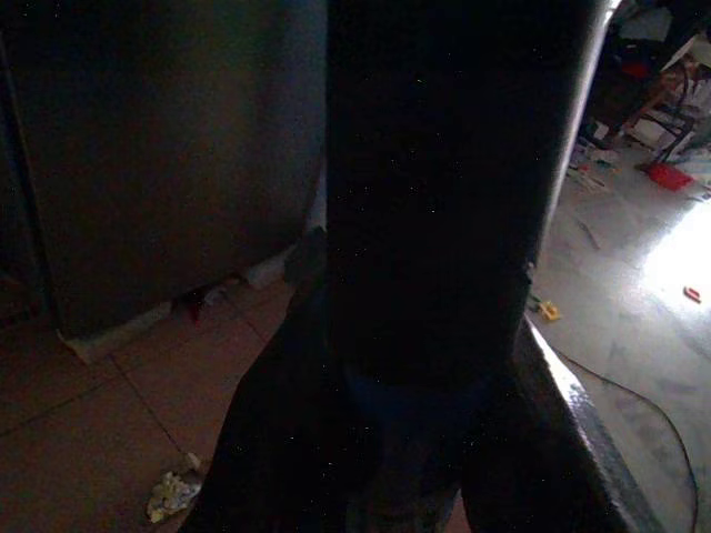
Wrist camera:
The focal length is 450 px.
**Question:** What's the distance from my viewpoint to point (131, 431)? Round it.
**Answer:** 82 centimetres.

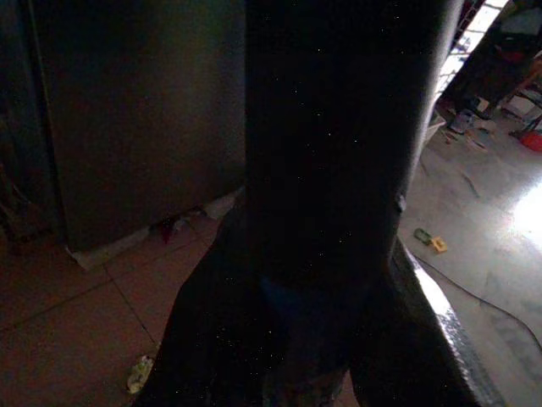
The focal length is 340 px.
**Question:** What's the distance from my viewpoint to point (135, 316)? Round it.
**Answer:** 86 centimetres.

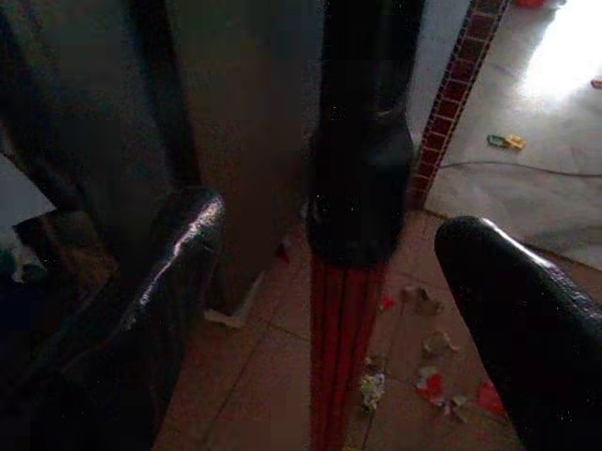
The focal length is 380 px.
**Question:** What's the distance from my viewpoint to point (183, 73)? Round it.
**Answer:** 43 centimetres.

